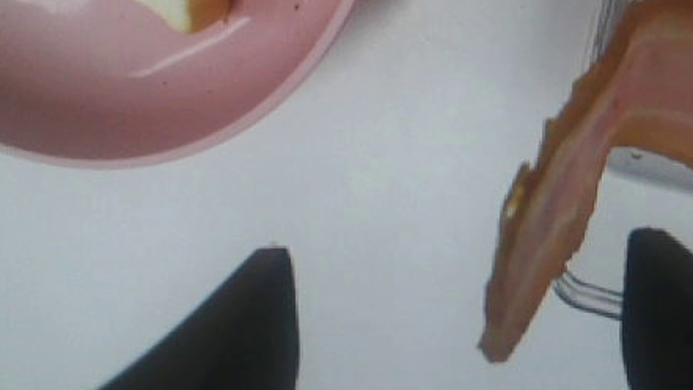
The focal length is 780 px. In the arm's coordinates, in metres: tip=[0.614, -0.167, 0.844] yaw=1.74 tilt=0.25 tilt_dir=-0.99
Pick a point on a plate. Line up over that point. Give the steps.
Plate: pixel (62, 73)
Going straight down, the gripper lands at: (521, 46)
Offset right in the image ~ -0.135 m
Offset up in the image ~ -0.020 m
Image right, in the arm's axes = (cos(yaw), sin(yaw)) = (cos(1.74), sin(1.74)) = (-0.168, 0.986)
Image up, in the arm's axes = (-sin(yaw), cos(yaw)) = (-0.986, -0.168)
Move = offset right * image right + offset up * image up = -0.135 * (-0.168, 0.986) + (-0.020) * (-0.986, -0.168) = (0.042, -0.130) m
Goal = tip + move = (0.614, -0.167) + (0.042, -0.130) = (0.656, -0.297) m
Distance to move = sqrt(0.042**2 + (-0.130)**2) = 0.137 m
Lined up before moving (within 0.02 m)? 0.137 >= 0.02, so no
